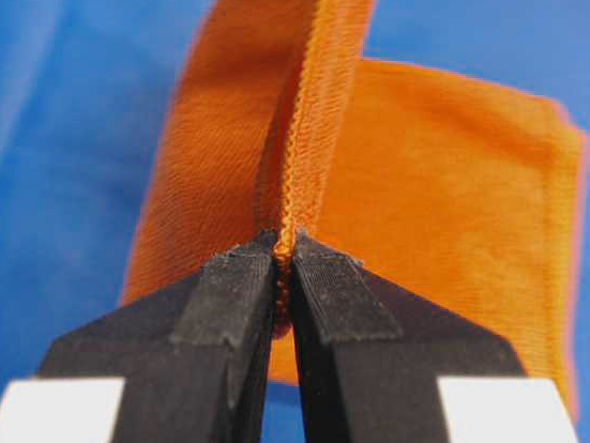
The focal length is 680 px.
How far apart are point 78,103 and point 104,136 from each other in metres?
0.020

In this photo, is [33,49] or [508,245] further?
[33,49]

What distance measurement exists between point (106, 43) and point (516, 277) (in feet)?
0.648

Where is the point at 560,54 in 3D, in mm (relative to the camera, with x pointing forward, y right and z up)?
(305, 117, 74)

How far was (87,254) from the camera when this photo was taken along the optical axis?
0.261 m

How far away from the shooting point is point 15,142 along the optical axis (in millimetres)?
278

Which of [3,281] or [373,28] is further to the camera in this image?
[373,28]

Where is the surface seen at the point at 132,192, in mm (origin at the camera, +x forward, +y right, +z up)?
(272, -65, 12)

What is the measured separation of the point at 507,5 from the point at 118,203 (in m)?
0.196

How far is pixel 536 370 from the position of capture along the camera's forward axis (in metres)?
0.236

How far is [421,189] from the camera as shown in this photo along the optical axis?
0.259 m

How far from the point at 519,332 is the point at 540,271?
0.026m

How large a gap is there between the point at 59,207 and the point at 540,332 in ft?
0.613

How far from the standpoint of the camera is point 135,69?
29.5cm

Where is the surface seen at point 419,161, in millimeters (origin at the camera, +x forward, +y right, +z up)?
(264, 48, 23)

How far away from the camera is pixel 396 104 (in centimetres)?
27.3

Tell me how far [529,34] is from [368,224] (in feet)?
0.422

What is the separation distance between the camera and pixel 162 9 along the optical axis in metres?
0.308

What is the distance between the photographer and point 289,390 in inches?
9.51

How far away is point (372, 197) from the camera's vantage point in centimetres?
25.6

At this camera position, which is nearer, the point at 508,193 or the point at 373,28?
the point at 508,193
